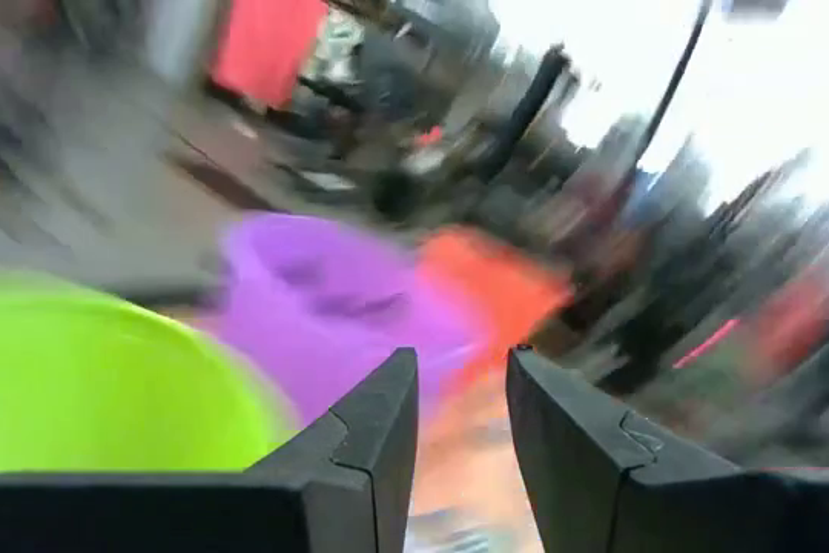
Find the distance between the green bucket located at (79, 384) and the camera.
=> 208 mm or so.
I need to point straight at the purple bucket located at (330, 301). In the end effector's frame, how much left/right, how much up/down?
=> Go 84 mm left and 102 mm down.
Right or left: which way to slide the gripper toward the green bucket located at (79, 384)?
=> Pretty sure it's left.
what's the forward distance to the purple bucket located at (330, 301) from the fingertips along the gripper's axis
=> Close to 286 mm.
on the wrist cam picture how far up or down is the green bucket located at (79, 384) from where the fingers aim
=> I'd say 56 mm down.
